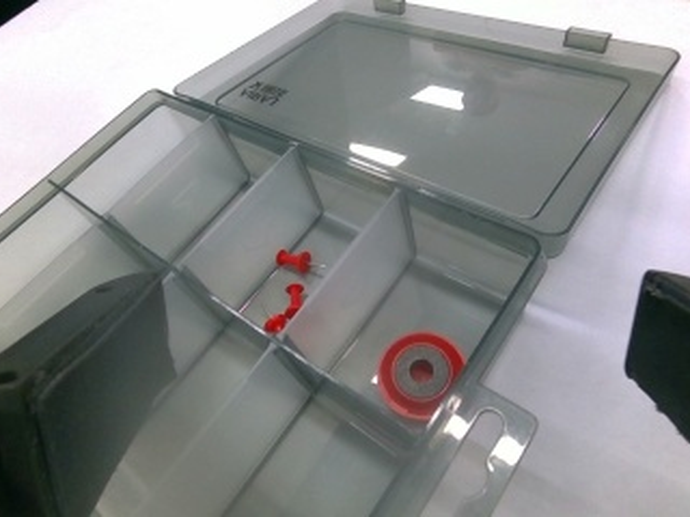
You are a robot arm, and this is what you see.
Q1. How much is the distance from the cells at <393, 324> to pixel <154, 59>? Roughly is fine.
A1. 27 cm

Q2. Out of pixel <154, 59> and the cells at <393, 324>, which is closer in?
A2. the cells at <393, 324>

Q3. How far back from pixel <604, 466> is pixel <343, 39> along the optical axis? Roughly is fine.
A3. 14 cm

